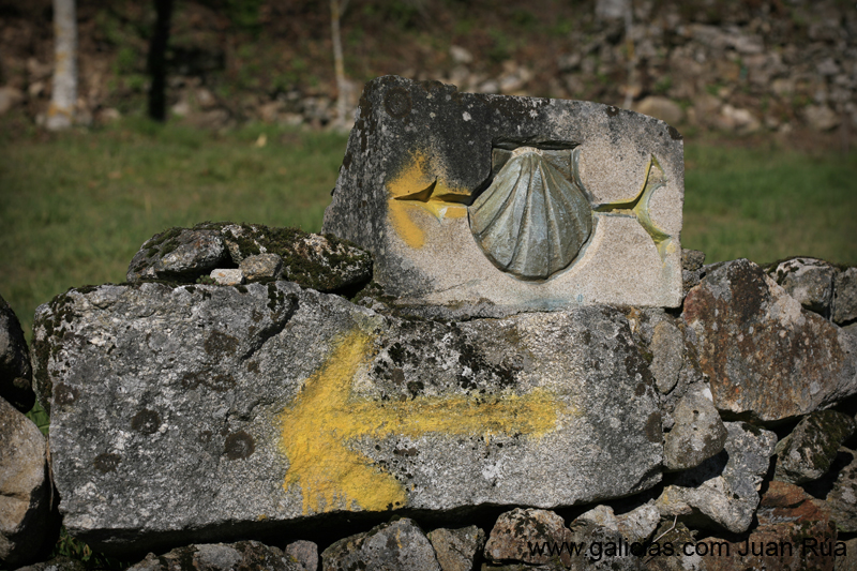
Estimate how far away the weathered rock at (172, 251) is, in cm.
255.7
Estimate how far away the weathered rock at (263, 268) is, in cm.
258.6
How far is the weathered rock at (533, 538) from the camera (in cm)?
246.7
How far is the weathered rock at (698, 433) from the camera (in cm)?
273.6
